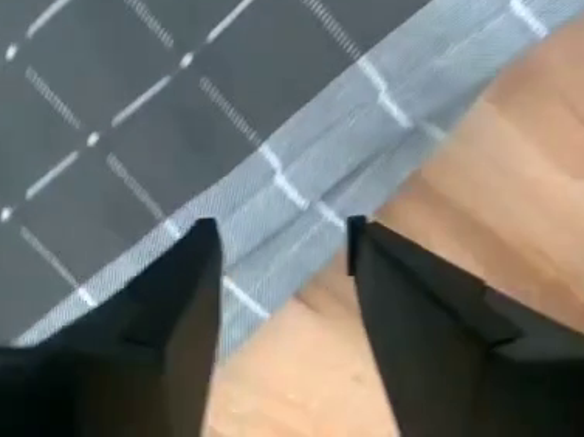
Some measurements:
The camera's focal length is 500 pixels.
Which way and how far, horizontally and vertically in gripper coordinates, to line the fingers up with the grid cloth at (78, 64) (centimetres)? Left by 5.6 cm, up by 3.2 cm
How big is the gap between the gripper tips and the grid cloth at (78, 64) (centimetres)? Approximately 7.6 cm
